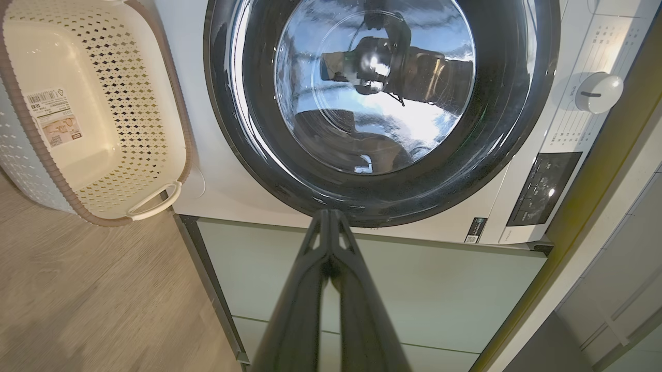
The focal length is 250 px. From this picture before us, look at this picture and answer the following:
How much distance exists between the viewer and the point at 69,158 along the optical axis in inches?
15.19

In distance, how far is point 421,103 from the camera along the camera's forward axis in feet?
1.29

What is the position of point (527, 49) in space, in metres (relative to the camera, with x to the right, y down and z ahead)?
(0.250, -0.165, 0.311)

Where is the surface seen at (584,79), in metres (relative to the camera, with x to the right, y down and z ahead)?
(0.349, -0.136, 0.330)

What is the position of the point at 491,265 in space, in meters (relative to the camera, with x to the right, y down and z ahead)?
(0.327, 0.177, 0.508)

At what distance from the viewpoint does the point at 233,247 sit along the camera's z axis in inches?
24.65

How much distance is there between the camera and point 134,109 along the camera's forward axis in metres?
0.44

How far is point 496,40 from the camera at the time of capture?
0.32 metres

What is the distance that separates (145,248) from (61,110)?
0.32 m

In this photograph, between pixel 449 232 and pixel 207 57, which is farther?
pixel 449 232

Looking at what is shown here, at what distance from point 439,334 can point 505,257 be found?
12.41 inches

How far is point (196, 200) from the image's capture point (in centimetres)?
56.6

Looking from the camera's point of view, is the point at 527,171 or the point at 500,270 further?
the point at 500,270

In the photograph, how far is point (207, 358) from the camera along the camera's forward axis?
82.9 centimetres

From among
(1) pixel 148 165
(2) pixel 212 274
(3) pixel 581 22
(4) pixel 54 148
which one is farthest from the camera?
(2) pixel 212 274

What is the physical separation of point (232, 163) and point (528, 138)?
1.661ft

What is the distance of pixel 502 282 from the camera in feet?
1.73

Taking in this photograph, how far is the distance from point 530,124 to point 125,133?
66.4 centimetres

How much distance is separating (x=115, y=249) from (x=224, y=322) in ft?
1.77

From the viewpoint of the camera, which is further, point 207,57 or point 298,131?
point 298,131

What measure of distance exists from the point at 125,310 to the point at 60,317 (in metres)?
0.14

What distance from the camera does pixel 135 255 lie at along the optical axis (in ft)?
1.74

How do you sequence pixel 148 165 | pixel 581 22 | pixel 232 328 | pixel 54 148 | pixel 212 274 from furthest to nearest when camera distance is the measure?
pixel 232 328 → pixel 212 274 → pixel 148 165 → pixel 54 148 → pixel 581 22
